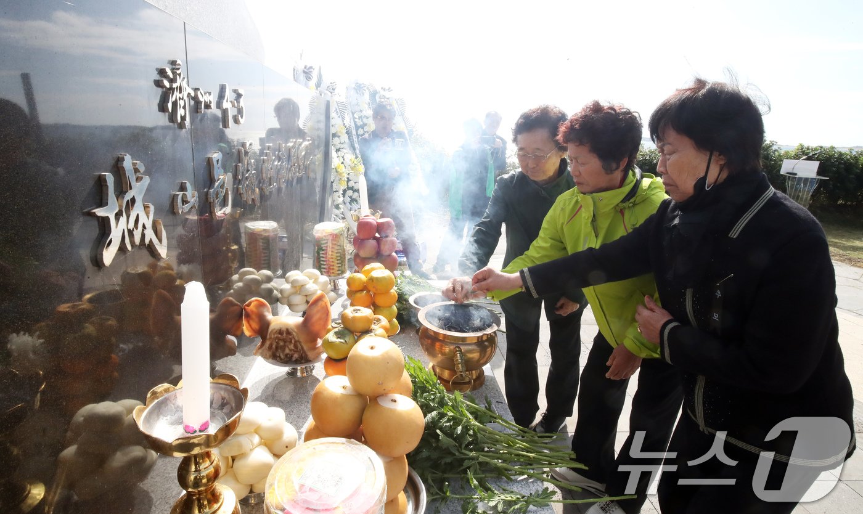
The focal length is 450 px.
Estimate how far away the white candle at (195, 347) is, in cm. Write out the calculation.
Opposite edges: (195, 281), (197, 432)
Real span ≈ 27.9 cm
Apparent span = √((197 - 195)² + (432 - 281)²) = 151 px
Distance from the camera = focal length · real span / apparent span = 450 · 27.9 / 151 = 83.1 cm
